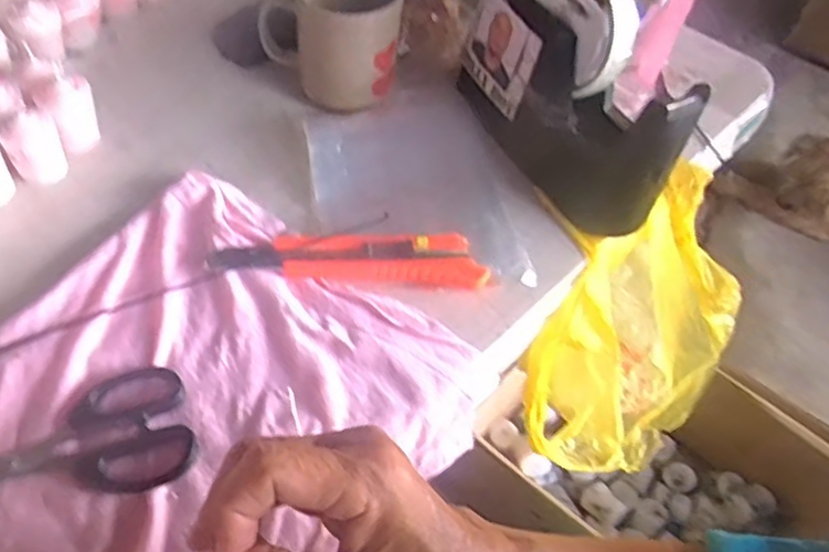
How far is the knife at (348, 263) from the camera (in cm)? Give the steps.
Edge pixels: (209, 256), (489, 269)
Real span across the view ≈ 17.7 cm
Apparent span = √((489 - 209)² + (269 - 256)²) = 280 px
Focal length ≈ 690 px
Depth = focal length × real span / apparent span = 690 × 17.7 / 280 = 43.6 cm
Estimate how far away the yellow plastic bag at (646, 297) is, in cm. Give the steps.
Edge pixels: (696, 163), (575, 472)
Real span across the view ≈ 23.4 cm
Apparent span = √((696 - 575)² + (472 - 163)²) = 332 px
Depth = focal length × real span / apparent span = 690 × 23.4 / 332 = 48.6 cm
